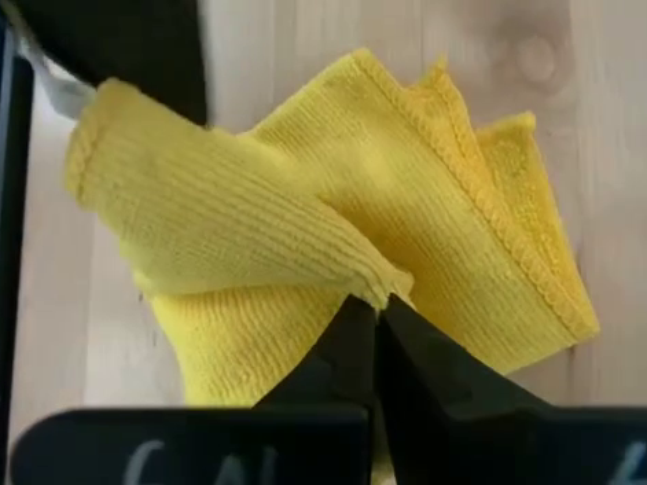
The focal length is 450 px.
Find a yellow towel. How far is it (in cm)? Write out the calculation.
Pixel: (477, 227)
Opposite edges: (121, 250), (551, 196)
Size in the image = √((551 - 121)² + (250 - 196)²) = 433 px
Physical size ≈ 11.5 cm
Depth = focal length · physical size / size in the image = 450 · 11.5 / 433 = 12.0 cm
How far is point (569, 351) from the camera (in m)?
0.12
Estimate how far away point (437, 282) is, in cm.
12.0
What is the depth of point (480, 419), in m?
0.05
